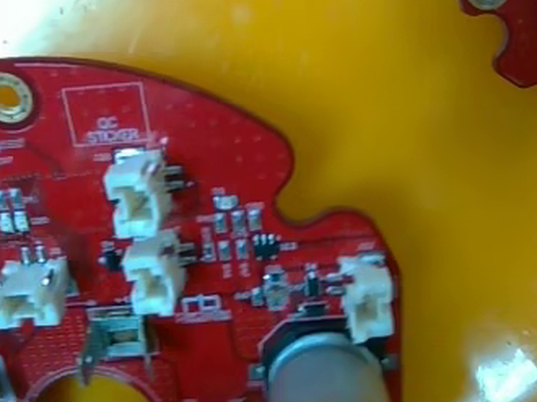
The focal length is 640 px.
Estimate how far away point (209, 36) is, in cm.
9.0
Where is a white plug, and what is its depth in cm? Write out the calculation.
Position in the image: (157, 279)
Edge pixels: (147, 239), (164, 315)
Size in pixels = √((164 - 147)² + (315 - 239)²) = 78 px
True size ≈ 1.0 cm
Distance = focal length × true size / size in pixels = 640 × 1.0 / 78 = 8.2 cm
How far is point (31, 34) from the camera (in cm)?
9.0
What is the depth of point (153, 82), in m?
0.080
